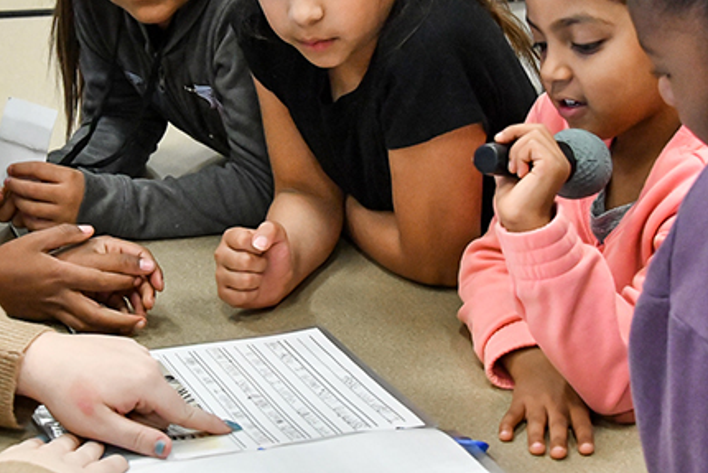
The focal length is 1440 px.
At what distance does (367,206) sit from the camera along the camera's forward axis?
158 cm

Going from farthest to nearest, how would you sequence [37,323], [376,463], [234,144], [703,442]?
1. [234,144]
2. [37,323]
3. [376,463]
4. [703,442]

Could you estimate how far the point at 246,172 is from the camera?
1684 mm

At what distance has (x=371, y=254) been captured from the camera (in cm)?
156

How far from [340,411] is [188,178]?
537mm

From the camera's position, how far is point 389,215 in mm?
1561

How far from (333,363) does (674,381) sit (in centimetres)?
44

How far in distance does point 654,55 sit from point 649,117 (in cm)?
41

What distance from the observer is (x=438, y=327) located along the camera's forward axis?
1.40 m

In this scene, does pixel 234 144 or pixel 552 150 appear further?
pixel 234 144

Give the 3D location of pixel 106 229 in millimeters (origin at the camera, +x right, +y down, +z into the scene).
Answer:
(-276, -7, 1597)

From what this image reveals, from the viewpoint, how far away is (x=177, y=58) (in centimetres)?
183

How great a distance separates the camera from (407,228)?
4.84ft

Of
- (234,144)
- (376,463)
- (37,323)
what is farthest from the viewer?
(234,144)

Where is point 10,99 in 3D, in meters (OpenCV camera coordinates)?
(-0.43, -0.17, 1.78)

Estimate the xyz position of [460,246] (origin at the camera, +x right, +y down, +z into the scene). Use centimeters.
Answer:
(11, 1, 147)

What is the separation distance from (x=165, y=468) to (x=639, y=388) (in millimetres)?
368

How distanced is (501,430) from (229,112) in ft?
2.23

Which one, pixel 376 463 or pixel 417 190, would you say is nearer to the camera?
pixel 376 463

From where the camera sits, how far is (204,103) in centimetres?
184

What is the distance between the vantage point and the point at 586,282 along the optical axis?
1197 millimetres

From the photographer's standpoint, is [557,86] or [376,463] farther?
[557,86]

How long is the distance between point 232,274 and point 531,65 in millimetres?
563
